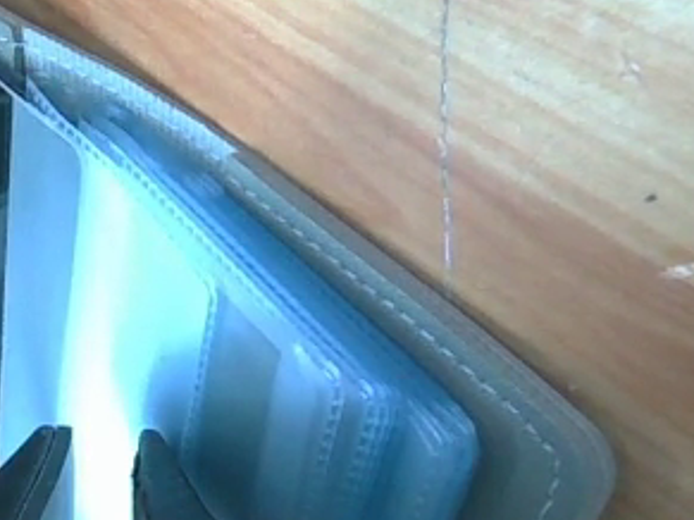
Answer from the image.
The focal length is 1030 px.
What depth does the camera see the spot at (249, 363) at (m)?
Measured from the camera, the spot at (249, 363) is 0.121 meters away.
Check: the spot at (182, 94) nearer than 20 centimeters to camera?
Yes
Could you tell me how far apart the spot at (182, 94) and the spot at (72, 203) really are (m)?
A string stretched from the spot at (182, 94) to the spot at (72, 203) would measure 0.023 meters.
